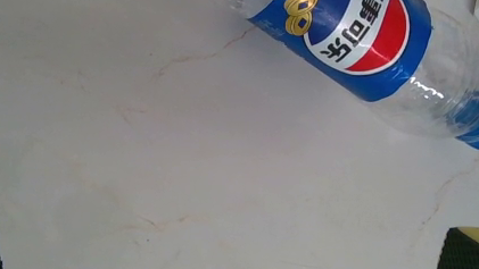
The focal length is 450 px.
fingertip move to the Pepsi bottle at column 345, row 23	55mm right; 13mm up; 113mm forward
